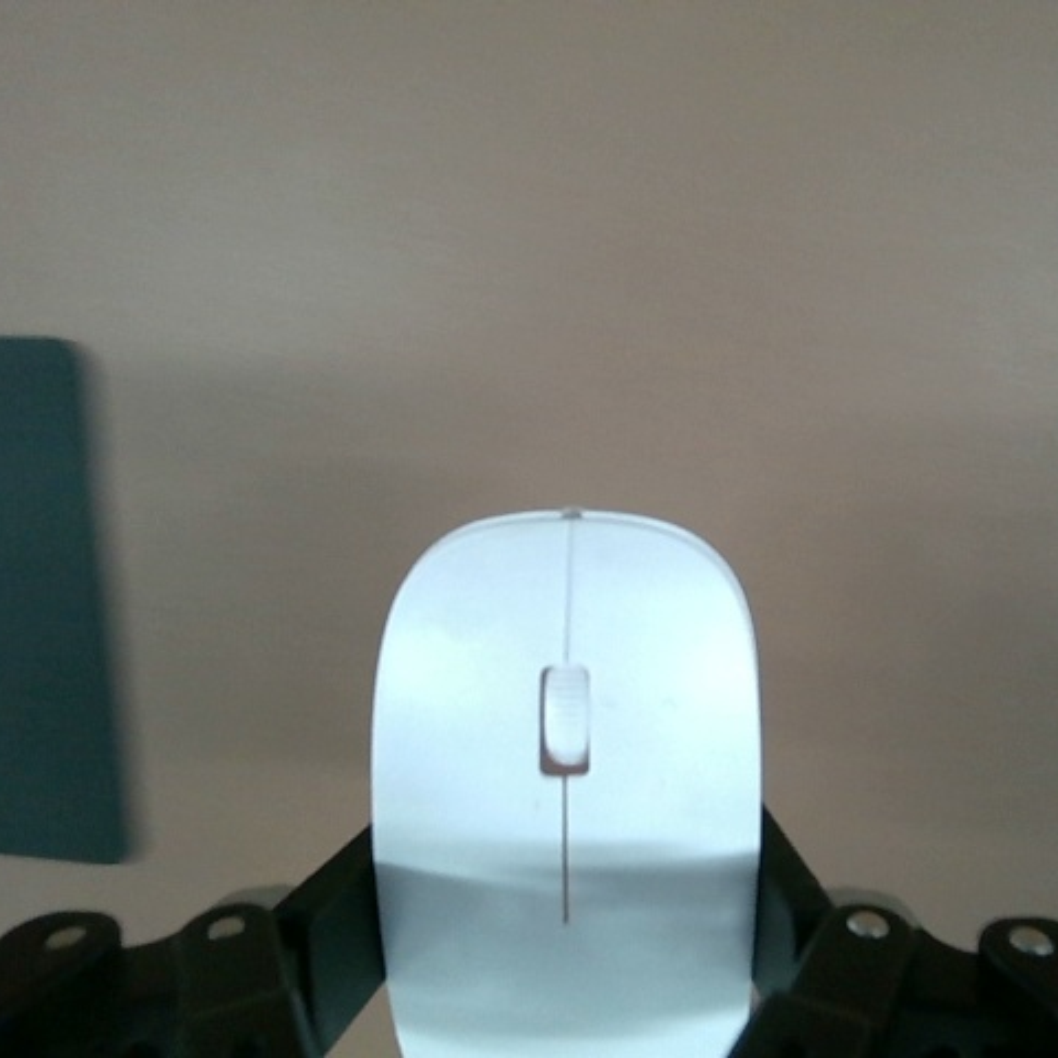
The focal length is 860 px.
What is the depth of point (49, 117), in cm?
28.5
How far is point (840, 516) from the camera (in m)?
0.288
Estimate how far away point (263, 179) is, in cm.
28.3
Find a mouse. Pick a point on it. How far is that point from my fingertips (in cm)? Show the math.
Where the fingertips would meet: pixel (577, 861), depth ≈ 16.4 cm
Mouse: pixel (567, 688), depth ≈ 11.9 cm
Ahead = object depth − fingertip depth = 11.9 − 16.4 = -4.5 cm
Right of the fingertips ≈ 0.2 cm
Down from the fingertips ≈ -4.1 cm
Straight-line distance = √(ahead² + right² + down²) = √((-4.5)² + 0.2² + (-4.1)²) = 6.1 cm
